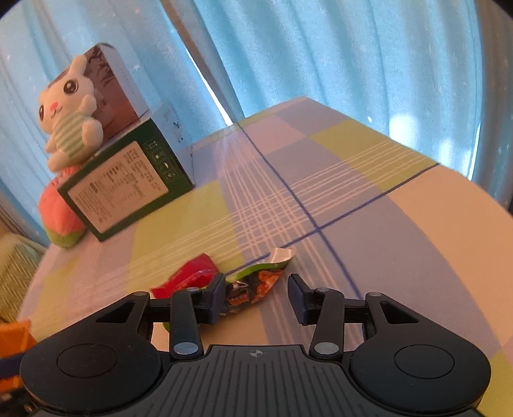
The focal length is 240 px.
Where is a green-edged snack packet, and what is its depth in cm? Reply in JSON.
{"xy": [248, 285], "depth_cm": 17.8}
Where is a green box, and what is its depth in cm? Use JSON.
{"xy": [138, 174], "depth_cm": 31.8}
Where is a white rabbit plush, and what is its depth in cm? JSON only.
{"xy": [68, 102], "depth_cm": 25.2}
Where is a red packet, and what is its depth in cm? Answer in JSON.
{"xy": [200, 269], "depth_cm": 18.6}
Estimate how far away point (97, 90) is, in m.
0.311
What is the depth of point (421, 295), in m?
0.135
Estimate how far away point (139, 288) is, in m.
0.248
